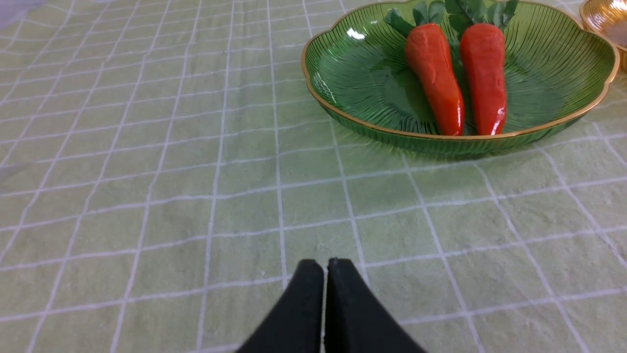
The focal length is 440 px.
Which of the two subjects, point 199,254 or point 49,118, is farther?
point 49,118

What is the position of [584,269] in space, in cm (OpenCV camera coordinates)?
(15.0, 4.9, 24.9)

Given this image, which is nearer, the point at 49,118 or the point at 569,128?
the point at 569,128

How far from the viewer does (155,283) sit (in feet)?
0.890

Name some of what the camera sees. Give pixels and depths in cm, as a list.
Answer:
- green plate [352, 73]: 42.0 cm
- carrots [436, 73]: 36.5 cm

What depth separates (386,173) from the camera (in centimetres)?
32.3

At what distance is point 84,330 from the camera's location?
0.252 meters

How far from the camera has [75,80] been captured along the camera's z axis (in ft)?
1.590

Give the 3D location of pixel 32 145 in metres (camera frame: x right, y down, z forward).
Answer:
(-0.255, -0.033, 0.400)

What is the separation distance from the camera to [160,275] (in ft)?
0.905

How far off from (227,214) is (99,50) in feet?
1.166

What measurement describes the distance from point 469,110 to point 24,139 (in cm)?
39.6

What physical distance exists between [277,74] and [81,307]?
281mm

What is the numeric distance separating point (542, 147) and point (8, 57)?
0.606 metres

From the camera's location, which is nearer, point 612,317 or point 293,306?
point 293,306

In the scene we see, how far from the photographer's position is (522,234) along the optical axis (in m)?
0.271

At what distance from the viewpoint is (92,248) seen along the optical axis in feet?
0.977

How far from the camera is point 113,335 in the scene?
248mm
